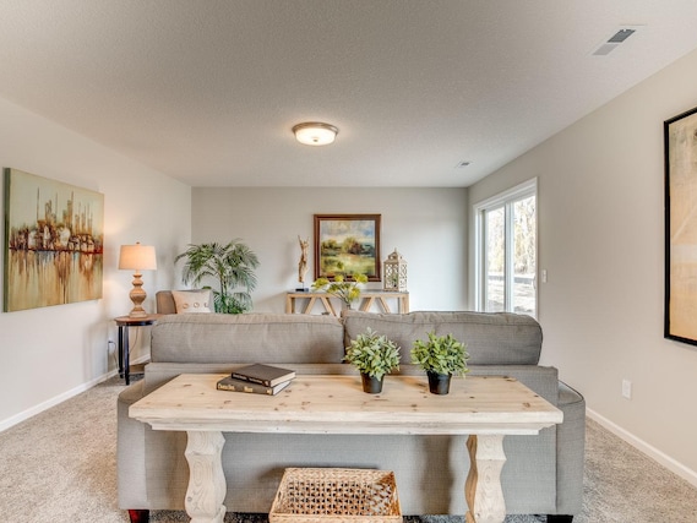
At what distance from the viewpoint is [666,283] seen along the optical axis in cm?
223

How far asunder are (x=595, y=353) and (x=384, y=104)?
2360 millimetres

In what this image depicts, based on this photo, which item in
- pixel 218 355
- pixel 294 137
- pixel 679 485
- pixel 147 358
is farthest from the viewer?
pixel 147 358

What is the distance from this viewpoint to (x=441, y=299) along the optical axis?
230 inches

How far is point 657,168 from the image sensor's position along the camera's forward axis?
7.68 ft

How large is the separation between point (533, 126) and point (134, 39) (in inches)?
115

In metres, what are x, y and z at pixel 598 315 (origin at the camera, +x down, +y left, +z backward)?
(0.39, -1.81, -2.86)

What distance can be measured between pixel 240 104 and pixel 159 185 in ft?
8.68

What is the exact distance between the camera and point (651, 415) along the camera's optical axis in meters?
2.35

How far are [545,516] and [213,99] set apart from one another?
300 centimetres

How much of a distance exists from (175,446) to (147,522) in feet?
1.34

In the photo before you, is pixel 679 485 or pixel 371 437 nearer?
pixel 371 437

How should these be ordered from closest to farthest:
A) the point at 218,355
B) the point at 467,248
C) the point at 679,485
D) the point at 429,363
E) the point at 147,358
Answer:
the point at 429,363
the point at 218,355
the point at 679,485
the point at 147,358
the point at 467,248

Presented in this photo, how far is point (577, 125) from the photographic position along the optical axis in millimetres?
3107

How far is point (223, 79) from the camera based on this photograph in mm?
2348

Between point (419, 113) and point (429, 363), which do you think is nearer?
point (429, 363)

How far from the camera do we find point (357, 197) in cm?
584

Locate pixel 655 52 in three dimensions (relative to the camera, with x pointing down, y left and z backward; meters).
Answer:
(-1.11, -1.62, -2.10)

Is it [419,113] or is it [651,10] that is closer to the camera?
[651,10]

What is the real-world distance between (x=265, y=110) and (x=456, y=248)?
3847 millimetres

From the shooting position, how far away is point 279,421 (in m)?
1.23

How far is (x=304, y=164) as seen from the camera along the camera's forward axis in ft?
14.6

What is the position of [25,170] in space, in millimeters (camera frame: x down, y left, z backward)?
(-662, 2361, -2795)
